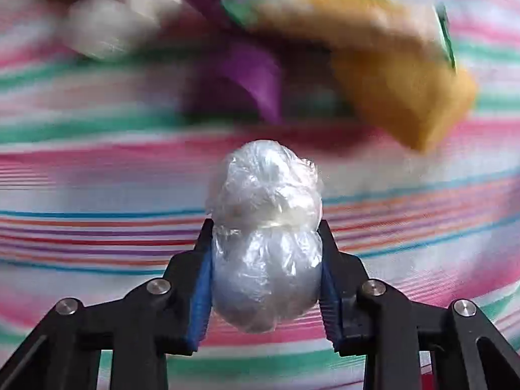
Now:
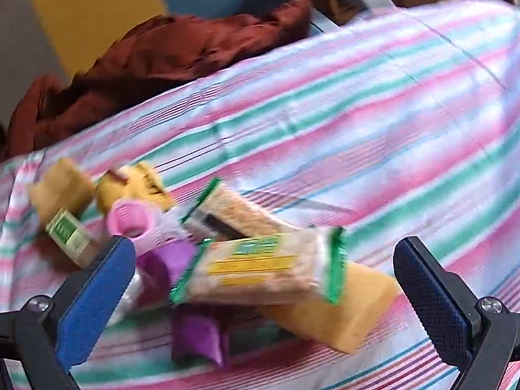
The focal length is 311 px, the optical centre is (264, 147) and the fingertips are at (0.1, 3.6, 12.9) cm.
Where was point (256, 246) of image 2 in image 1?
out of view
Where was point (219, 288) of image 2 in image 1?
[305, 15]
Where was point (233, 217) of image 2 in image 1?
out of view
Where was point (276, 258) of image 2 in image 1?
[383, 1]
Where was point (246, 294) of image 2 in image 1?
[340, 30]
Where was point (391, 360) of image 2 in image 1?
[443, 186]
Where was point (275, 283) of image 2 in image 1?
[386, 23]
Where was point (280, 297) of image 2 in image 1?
[385, 42]
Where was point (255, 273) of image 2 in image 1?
[360, 5]
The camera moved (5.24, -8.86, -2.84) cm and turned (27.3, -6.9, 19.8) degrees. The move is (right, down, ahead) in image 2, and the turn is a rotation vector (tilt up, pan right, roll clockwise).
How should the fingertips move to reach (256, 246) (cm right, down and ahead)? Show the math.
Same point in image 1: out of view, so can't triangulate
Estimated depth ≈ 19.4 cm
Right of the camera ≈ -0.5 cm
Down from the camera ≈ 6.4 cm
Offset = (right, down, depth) − fingertips = (-0.5, 6.4, 19.4) − (0.1, 3.6, 12.9) = (-0.6, 2.8, 6.5) cm
Would the fingertips close on that exact spot? no
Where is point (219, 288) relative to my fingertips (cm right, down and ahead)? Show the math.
Same point in image 1: (305, 15)
Lens distortion: too large to triangulate
Estimated depth ≈ 17.4 cm
Right of the camera ≈ -2.7 cm
Down from the camera ≈ 8.6 cm
Offset = (right, down, depth) − fingertips = (-2.7, 8.6, 17.4) − (0.1, 3.6, 12.9) = (-2.8, 5.0, 4.5) cm
Would the fingertips close on that exact spot? no
